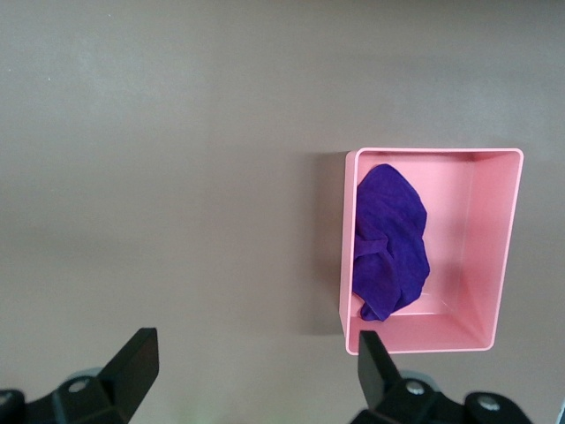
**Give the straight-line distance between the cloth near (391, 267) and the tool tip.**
45 centimeters.

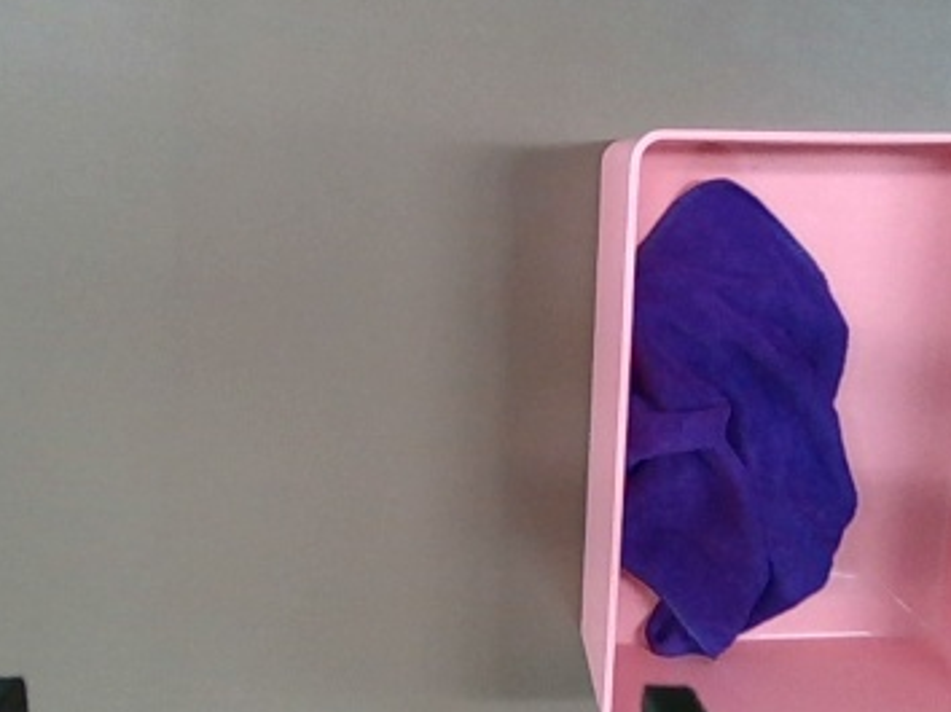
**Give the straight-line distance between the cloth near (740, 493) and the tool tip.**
45 centimeters.

